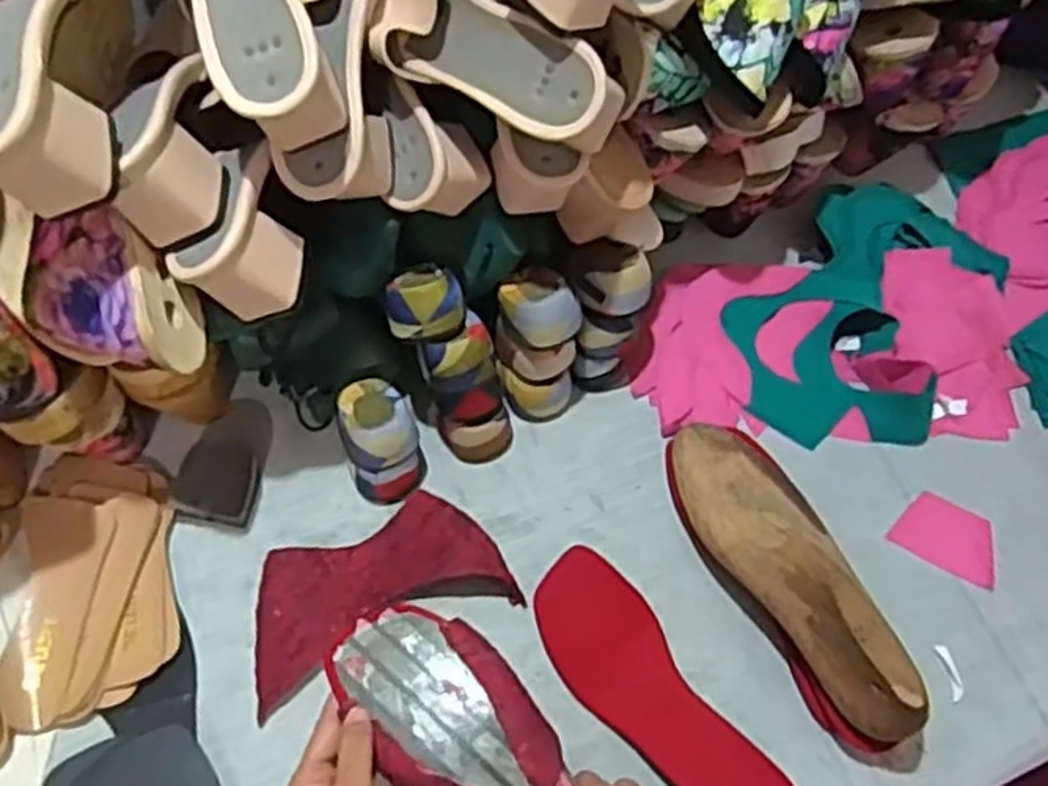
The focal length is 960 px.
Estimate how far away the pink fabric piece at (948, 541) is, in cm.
72.8
